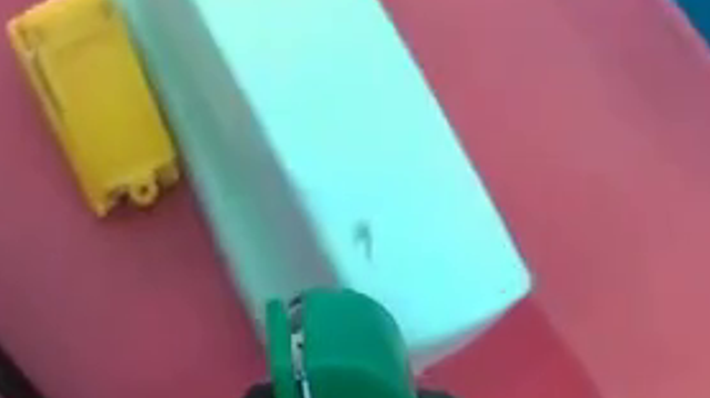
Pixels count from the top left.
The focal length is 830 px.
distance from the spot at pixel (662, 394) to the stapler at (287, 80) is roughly 11.7 centimetres
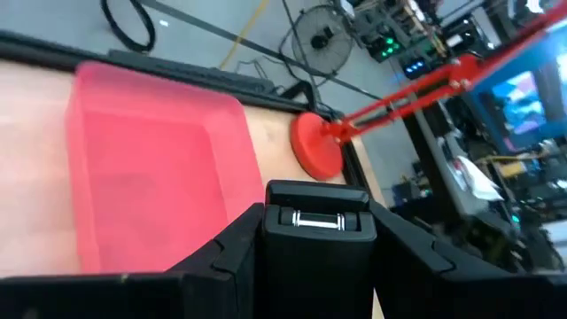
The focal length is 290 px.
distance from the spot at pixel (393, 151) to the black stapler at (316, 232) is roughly 321.6 centimetres
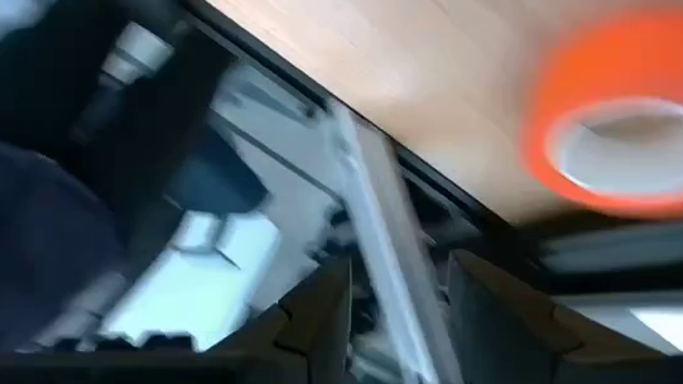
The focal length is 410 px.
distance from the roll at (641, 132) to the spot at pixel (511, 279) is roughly 9.0 centimetres
